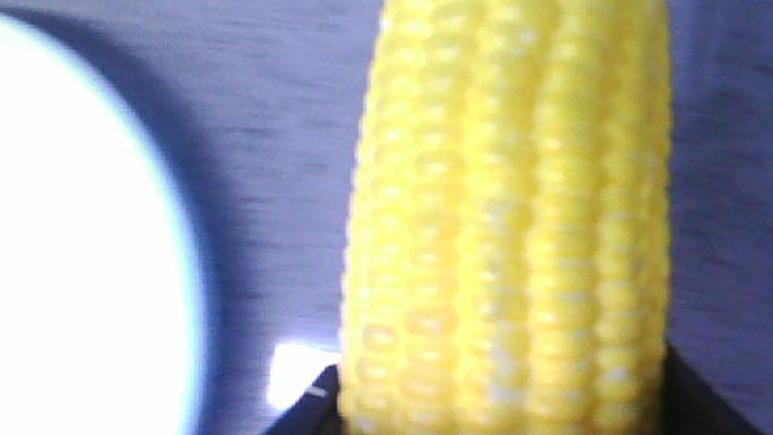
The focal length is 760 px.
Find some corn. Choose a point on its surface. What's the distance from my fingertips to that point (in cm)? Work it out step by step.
Where the fingertips would meet: pixel (508, 417), depth: about 11.7 cm
Corn: pixel (509, 252), depth: about 8.6 cm
Forward = object depth - fingertip depth = 8.6 - 11.7 = -3.1 cm
Right of the fingertips: about -0.1 cm
Down from the fingertips: about -2.7 cm
Total distance = sqrt(forward^2 + right^2 + down^2) = sqrt((-3.1)^2 + (-0.1)^2 + (-2.7)^2) = 4.1 cm
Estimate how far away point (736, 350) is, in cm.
19.2
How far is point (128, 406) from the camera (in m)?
0.228
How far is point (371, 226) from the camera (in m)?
0.093
